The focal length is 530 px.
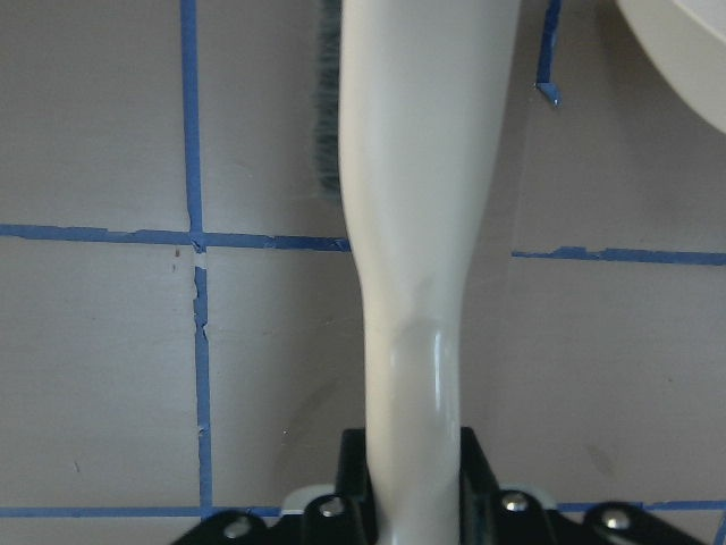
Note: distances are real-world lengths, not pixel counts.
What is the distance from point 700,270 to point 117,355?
467 millimetres

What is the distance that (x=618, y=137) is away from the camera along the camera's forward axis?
0.389 meters

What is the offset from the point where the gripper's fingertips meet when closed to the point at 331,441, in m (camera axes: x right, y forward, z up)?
(-0.041, 0.281, -0.082)

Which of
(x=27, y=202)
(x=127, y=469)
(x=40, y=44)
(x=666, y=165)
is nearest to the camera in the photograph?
(x=40, y=44)

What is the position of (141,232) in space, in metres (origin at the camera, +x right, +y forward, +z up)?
(-0.163, 0.381, 0.031)

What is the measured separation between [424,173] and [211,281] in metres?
0.303

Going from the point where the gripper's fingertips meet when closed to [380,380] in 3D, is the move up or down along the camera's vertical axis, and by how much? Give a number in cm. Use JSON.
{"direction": "up", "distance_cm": 3.1}

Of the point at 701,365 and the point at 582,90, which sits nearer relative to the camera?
the point at 582,90

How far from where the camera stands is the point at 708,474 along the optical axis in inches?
19.03

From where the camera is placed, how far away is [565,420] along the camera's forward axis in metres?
0.453

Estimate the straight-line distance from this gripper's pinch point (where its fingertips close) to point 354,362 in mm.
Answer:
264

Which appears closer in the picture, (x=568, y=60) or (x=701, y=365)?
(x=568, y=60)

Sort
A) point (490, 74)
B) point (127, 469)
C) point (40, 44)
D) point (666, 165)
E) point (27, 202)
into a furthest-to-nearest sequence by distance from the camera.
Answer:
point (127, 469) → point (666, 165) → point (27, 202) → point (40, 44) → point (490, 74)

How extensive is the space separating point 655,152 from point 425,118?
13.69 inches

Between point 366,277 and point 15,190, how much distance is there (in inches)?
13.51

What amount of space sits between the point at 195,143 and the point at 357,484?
0.302m

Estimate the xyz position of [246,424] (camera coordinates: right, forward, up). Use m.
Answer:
(-0.098, 0.431, -0.122)

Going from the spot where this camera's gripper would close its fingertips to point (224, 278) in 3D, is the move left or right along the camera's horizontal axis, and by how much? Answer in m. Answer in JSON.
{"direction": "left", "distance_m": 0.119}

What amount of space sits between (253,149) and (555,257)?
0.795 feet

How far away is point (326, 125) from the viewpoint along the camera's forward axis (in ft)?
1.215

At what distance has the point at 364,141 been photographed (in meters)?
0.121

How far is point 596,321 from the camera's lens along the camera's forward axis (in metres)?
0.429

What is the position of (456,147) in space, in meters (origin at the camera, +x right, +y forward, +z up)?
(0.021, 0.122, 0.030)

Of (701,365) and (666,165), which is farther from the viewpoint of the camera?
(701,365)

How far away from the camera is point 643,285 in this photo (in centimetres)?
42.4

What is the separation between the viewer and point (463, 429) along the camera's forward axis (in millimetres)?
159

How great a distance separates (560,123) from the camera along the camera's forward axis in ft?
1.256
